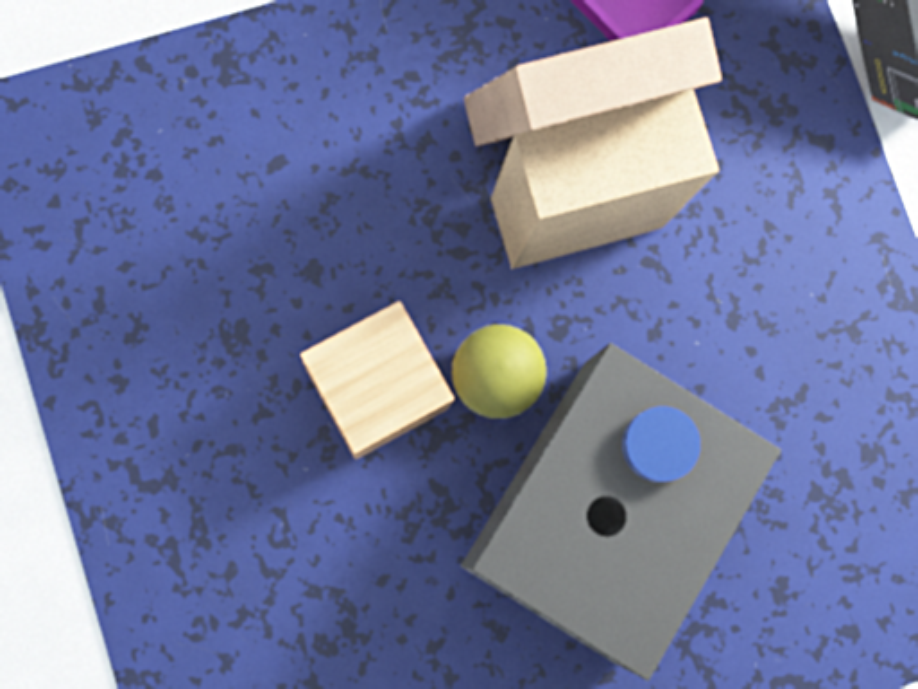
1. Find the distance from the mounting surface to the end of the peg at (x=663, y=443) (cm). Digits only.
1.0
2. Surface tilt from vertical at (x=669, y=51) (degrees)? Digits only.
75
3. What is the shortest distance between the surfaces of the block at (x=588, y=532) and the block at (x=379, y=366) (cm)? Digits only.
4.4
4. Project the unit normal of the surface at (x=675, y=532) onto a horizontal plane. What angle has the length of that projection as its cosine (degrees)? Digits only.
90
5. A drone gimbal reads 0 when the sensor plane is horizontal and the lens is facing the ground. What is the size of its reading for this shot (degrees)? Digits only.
9
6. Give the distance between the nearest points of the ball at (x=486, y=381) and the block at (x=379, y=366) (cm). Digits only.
0.6
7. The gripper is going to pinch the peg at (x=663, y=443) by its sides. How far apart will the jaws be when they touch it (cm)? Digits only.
3.1
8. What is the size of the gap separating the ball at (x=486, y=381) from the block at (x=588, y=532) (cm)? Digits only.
1.2
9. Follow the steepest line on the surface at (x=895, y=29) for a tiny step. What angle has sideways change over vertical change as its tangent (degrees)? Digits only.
0
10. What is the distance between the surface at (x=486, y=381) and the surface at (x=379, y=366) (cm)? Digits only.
4.9
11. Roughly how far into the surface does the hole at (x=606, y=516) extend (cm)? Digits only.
3.3
